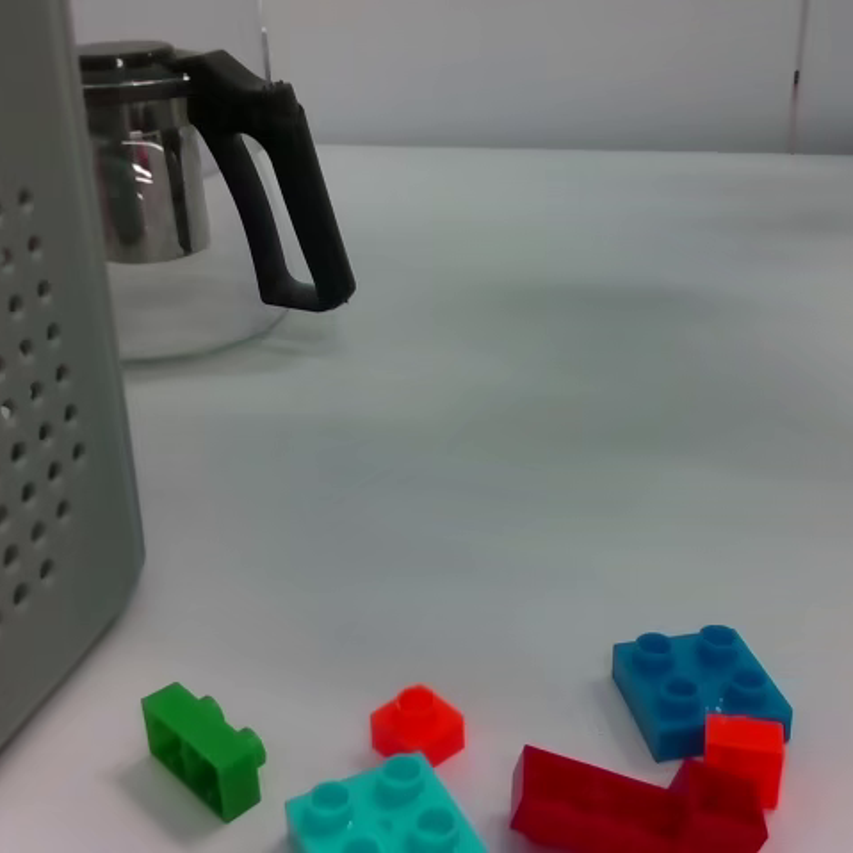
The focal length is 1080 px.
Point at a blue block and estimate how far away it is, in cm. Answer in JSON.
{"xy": [672, 679], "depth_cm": 25.0}
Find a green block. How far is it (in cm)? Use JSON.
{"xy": [216, 759], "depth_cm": 23.0}
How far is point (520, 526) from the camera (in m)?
0.336
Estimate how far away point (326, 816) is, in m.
0.219
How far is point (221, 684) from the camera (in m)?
0.276
